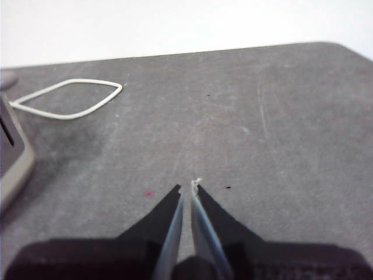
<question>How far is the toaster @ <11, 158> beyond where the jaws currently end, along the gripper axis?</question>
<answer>13.7 centimetres along the approach axis.</answer>
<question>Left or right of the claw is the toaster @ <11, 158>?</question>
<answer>That's left.</answer>
